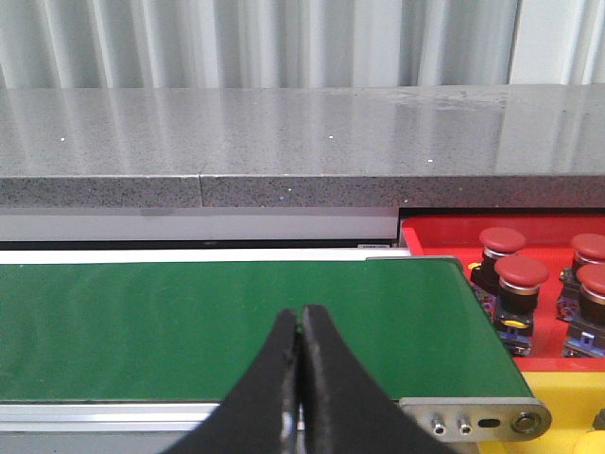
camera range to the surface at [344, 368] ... 8.4 cm
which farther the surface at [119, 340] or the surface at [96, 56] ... the surface at [96, 56]
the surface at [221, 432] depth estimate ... 6.5 cm
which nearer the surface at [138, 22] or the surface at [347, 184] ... the surface at [347, 184]
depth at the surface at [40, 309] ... 33.6 cm
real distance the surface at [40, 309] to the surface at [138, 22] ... 80.0 cm
